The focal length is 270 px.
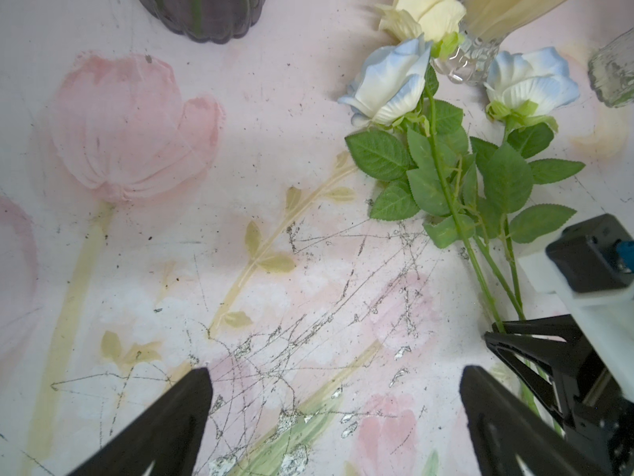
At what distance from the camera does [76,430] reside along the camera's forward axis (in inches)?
7.35

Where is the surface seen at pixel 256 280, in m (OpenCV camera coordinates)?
(-0.047, 0.031, 0.217)

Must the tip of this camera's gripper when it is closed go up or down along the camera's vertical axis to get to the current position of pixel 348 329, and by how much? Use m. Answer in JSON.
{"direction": "down", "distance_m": 0.025}

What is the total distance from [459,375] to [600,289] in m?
0.148

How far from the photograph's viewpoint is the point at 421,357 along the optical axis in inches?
9.50

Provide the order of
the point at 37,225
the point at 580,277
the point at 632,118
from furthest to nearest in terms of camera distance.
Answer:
the point at 632,118 > the point at 37,225 > the point at 580,277

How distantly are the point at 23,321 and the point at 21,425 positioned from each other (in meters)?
0.059

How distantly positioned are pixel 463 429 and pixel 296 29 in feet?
1.245

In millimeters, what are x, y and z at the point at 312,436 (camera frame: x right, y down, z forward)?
(-2, 147, 216)

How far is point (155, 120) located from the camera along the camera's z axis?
0.211m

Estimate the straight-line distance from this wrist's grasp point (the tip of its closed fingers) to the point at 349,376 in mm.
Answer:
145

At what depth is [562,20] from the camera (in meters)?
0.325

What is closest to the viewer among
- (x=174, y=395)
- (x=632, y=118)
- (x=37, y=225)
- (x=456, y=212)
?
(x=174, y=395)

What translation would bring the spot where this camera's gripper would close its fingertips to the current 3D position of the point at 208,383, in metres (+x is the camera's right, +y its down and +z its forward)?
(-0.046, 0.001, 0.005)

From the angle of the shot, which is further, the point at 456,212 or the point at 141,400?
the point at 456,212

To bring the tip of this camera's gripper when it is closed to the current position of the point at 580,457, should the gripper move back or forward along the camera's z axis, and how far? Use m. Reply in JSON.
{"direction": "back", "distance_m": 0.040}

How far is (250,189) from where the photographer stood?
0.222 meters

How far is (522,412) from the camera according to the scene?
6.8 cm

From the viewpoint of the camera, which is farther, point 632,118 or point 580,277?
point 632,118

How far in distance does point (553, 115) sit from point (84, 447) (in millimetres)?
531

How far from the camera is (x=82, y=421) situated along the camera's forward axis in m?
0.188

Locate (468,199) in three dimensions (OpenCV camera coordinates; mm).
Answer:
(148, -35, 250)

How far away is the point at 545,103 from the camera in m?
0.244

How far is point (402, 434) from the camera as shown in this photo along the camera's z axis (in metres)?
0.232

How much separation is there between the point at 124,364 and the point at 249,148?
6.73 inches

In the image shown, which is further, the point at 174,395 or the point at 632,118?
the point at 632,118

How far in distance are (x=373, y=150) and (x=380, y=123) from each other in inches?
0.89
